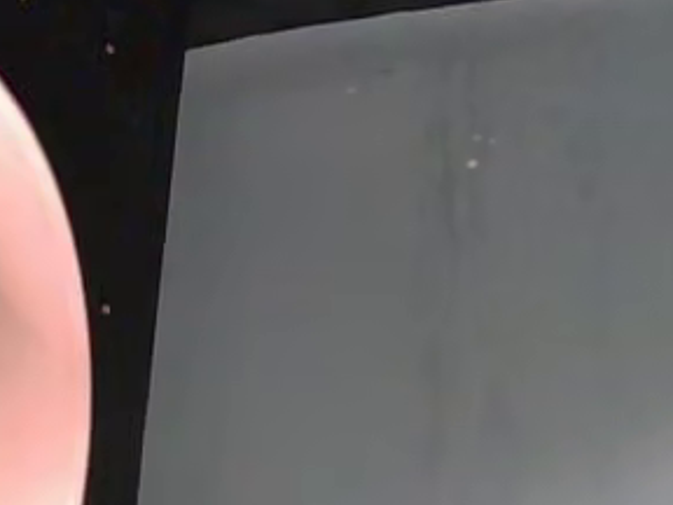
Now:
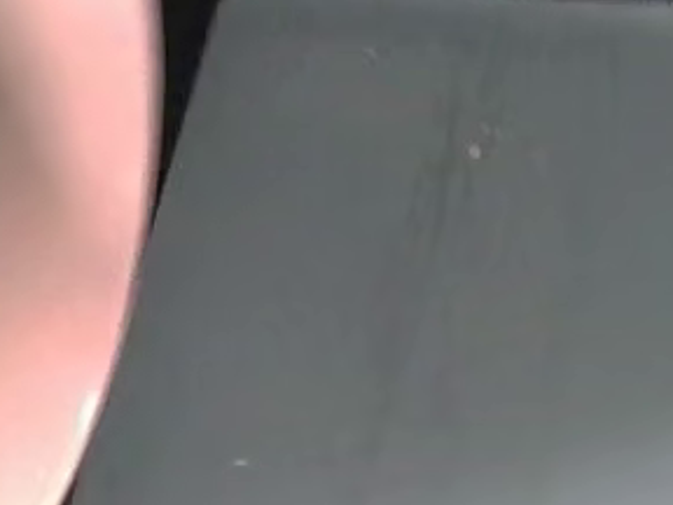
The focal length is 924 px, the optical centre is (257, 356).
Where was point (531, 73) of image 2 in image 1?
[513, 74]
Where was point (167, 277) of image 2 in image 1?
[196, 346]
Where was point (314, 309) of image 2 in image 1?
[344, 349]
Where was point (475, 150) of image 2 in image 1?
[473, 161]
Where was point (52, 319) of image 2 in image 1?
[16, 446]
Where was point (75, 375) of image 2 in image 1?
[46, 495]
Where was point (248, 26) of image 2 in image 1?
[230, 89]
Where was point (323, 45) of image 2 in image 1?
[305, 91]
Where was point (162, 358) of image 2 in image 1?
[206, 426]
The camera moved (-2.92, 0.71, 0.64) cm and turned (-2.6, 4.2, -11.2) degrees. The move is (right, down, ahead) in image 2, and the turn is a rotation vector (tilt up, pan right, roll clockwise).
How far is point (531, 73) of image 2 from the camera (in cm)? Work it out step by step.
In image 1: (513, 74)
Lens distortion: small
Without the rotation = (513, 74) rotated by (2.6, -4.2, 11.2) degrees = (498, 82)
Disparity in x = 498 - 531 = -33 px
Pixels from centre = 498 - 257 = 241 px
Depth = (focal length × move right - pixels from centre × move ahead) / disparity = (924 × (-2.92) - 241 × 0.64) / (-33) = (-2698.08 - 154.24) / (-33) = -2852.32 / (-33) = 86.4 cm
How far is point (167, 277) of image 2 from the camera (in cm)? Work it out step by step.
In image 1: (196, 346)
Lens distortion: small
Without the rotation = (196, 346) rotated by (2.6, -4.2, 11.2) degrees = (135, 286)
Disparity in x = 135 - 167 = -32 px
Pixels from centre = 135 - 257 = -122 px
Depth = (focal length × move right - pixels from centre × move ahead) / disparity = (924 × (-2.92) - (-122) × 0.64) / (-32) = (-2698.08 - (-78.08)) / (-32) = -2620 / (-32) = 81.9 cm
